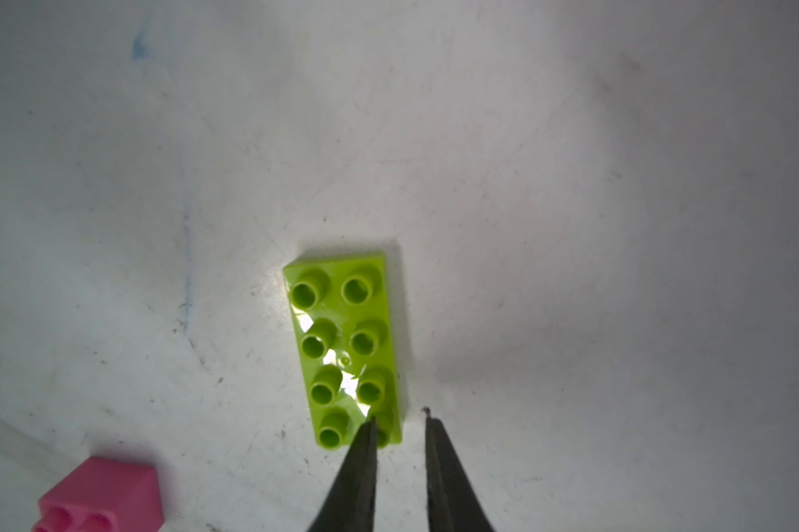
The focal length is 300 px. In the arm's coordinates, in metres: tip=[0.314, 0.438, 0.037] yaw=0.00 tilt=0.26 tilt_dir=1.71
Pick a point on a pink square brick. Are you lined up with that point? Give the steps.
Pink square brick: at (101, 496)
Where the gripper would land: (405, 419)
Offset right in the picture ≈ -0.118 m
Offset up in the picture ≈ -0.036 m
Picture right, in the arm's axes = (cos(yaw), sin(yaw)) = (cos(0.00), sin(0.00)) = (1.000, 0.000)
Picture up, in the arm's axes = (-sin(yaw), cos(yaw)) = (0.000, 1.000)
Move = offset right × picture right + offset up × picture up = -0.118 × (1.000, 0.000) + (-0.036) × (0.000, 1.000) = (-0.118, -0.036) m
New position = tip + move = (0.314, 0.438) + (-0.118, -0.036) = (0.196, 0.402) m
Distance to move = √((-0.118)² + (-0.036)²) = 0.123 m
Lined up (within 0.02 m)? 0.123 ≥ 0.02, so no
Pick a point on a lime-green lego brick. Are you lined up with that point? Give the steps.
Lime-green lego brick: at (348, 347)
Where the gripper would land: (405, 419)
Offset right in the picture ≈ -0.019 m
Offset up in the picture ≈ 0.026 m
Picture right, in the arm's axes = (cos(yaw), sin(yaw)) = (cos(0.00), sin(0.00)) = (1.000, 0.000)
Picture up, in the arm's axes = (-sin(yaw), cos(yaw)) = (0.000, 1.000)
Move = offset right × picture right + offset up × picture up = -0.019 × (1.000, 0.000) + 0.026 × (0.000, 1.000) = (-0.019, 0.026) m
New position = tip + move = (0.314, 0.438) + (-0.019, 0.026) = (0.295, 0.464) m
Distance to move = √((-0.019)² + 0.026²) = 0.032 m
Lined up (within 0.02 m)? 0.032 ≥ 0.02, so no
